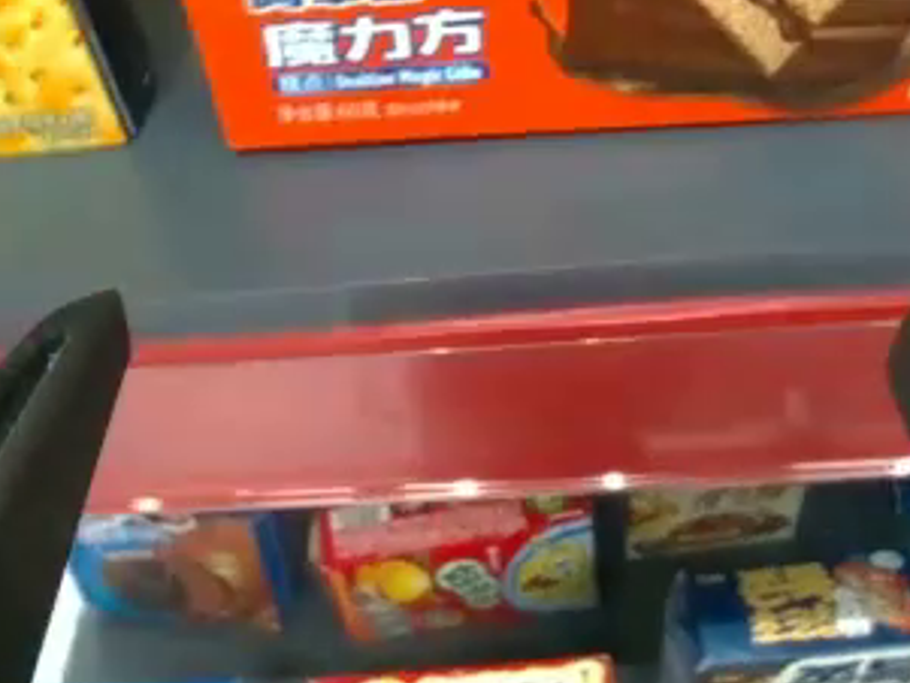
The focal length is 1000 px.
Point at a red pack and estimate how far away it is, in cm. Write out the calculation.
Location: (433, 563)
Endpoints: (325, 575), (591, 555)
Apparent size = √((591 - 325)² + (575 - 555)²) = 267 px
Physical size ≈ 14.7 cm
Distance from the camera = focal length · physical size / apparent size = 1000 · 14.7 / 267 = 55.1 cm
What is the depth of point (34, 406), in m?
0.104
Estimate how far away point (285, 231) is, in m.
0.228
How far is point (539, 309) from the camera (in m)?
0.215
